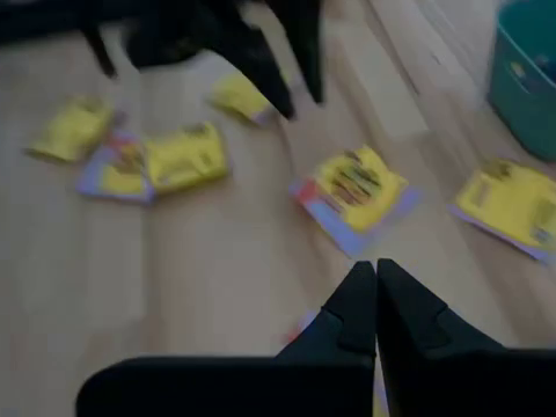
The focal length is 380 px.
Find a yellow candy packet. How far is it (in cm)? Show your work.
Pixel: (74, 133)
Endpoints: (53, 156), (101, 103)
Span in the image = √((101 − 53)² + (156 − 103)²) = 72 px
True span ≈ 7.2 cm
Depth = focal length × true span ÷ span in the image = 380 × 7.2 ÷ 72 = 38.0 cm
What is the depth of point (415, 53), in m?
0.422
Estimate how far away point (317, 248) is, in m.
0.300
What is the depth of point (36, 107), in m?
0.413
